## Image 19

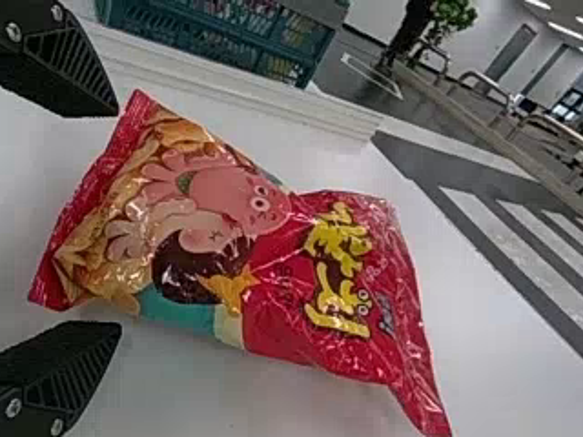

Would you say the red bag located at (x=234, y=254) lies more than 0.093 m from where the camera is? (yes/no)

Yes

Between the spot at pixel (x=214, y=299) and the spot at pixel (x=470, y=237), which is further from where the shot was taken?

spot at pixel (x=470, y=237)

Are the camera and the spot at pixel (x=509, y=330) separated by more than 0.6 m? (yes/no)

No

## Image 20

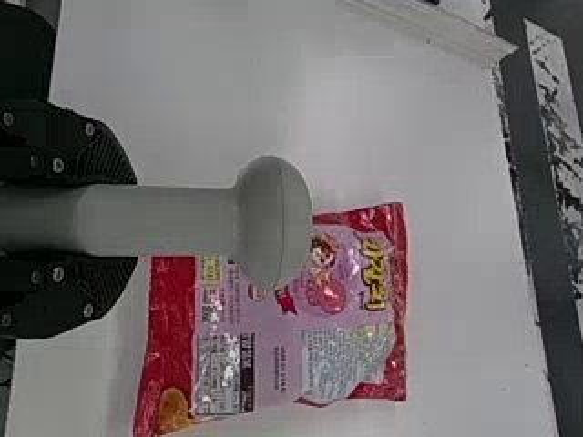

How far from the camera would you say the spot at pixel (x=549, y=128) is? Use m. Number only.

2.31

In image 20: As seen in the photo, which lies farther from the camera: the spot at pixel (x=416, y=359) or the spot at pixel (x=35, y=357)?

spot at pixel (x=416, y=359)

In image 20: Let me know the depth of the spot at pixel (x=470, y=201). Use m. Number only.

0.54

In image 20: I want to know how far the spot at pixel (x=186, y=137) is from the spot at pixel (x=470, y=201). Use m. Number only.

0.38

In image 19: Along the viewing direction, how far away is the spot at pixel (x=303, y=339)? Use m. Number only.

0.20

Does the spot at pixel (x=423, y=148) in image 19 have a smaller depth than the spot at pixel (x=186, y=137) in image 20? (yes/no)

No

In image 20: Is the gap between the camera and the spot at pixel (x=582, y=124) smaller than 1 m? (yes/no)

No

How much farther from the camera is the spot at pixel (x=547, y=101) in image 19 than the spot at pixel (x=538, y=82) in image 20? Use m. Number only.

7.83

